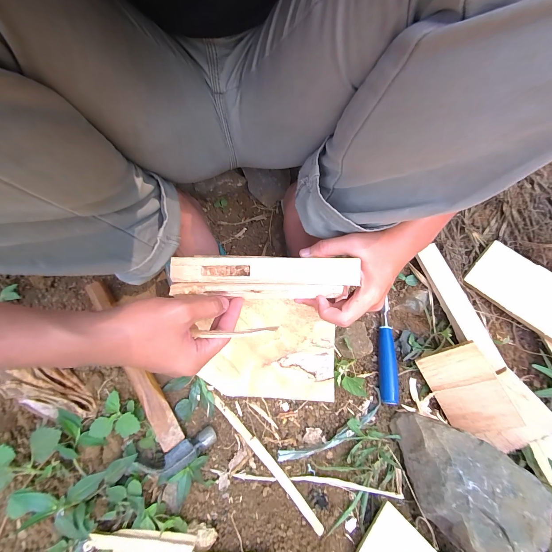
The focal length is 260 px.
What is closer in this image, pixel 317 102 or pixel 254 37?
pixel 317 102

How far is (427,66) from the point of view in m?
0.130

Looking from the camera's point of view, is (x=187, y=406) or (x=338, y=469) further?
(x=187, y=406)

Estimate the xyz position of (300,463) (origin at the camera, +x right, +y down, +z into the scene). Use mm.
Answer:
(32, 250, 349)

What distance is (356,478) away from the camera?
0.331 m

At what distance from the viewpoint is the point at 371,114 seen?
0.171 m

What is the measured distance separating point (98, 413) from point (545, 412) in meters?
0.576

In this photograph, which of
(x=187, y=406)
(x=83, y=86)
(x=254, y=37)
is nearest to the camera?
(x=83, y=86)

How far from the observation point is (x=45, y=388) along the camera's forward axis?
0.336m

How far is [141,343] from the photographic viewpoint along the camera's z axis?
21.5 centimetres

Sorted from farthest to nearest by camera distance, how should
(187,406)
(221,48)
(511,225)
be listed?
(511,225)
(187,406)
(221,48)

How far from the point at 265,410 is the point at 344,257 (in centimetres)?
24.4

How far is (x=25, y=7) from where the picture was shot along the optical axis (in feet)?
0.395

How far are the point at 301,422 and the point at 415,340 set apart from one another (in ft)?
0.716

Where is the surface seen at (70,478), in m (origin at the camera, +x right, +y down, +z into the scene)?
(-0.265, 0.261, 0.337)

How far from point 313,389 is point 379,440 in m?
0.109

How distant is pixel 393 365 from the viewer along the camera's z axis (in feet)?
1.259

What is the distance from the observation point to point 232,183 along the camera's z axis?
48.9 cm

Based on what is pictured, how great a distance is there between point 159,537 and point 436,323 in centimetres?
46.6

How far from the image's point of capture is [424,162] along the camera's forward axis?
0.177m

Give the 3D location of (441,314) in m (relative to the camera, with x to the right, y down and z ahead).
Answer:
(0.262, 0.061, 0.416)

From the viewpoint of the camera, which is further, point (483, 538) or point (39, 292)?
point (39, 292)

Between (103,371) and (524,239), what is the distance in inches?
26.32
